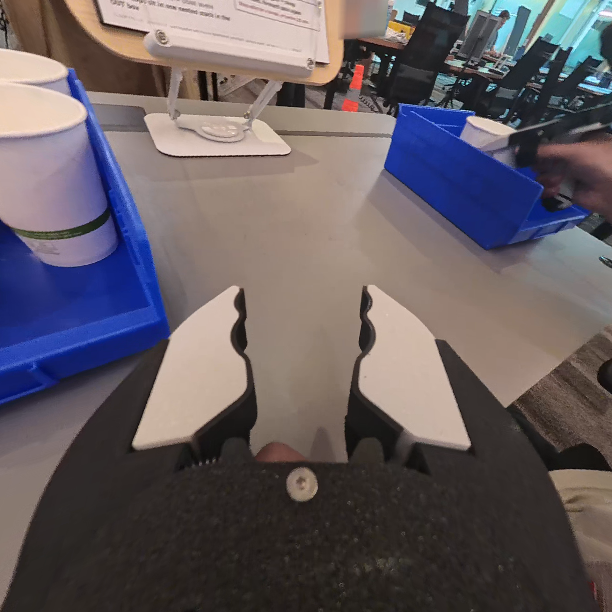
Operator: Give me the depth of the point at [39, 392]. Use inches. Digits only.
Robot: 7
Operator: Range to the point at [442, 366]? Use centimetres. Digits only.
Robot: 8
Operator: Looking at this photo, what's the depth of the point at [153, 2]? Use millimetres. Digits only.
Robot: 272
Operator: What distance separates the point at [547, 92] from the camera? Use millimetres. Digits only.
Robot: 1884
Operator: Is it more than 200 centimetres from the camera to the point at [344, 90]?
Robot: yes
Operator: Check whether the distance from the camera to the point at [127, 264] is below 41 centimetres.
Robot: yes
